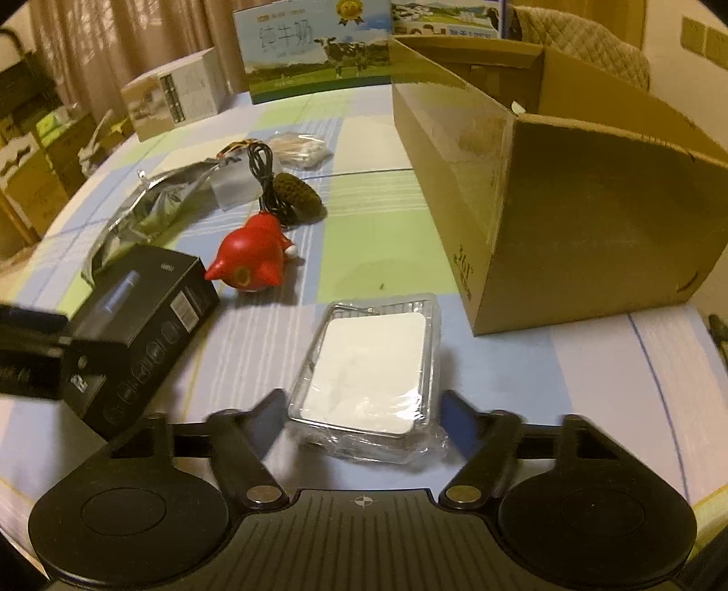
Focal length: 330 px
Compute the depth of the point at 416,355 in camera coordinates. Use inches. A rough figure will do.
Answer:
Approximately 5 in
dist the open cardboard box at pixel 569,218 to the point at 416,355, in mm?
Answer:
Approximately 92 mm
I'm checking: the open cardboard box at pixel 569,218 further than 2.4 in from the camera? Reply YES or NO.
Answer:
YES
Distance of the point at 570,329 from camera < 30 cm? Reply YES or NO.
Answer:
YES
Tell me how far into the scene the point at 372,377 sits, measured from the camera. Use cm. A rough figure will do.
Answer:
Approximately 13 cm
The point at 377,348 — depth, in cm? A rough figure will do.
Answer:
Approximately 14 cm
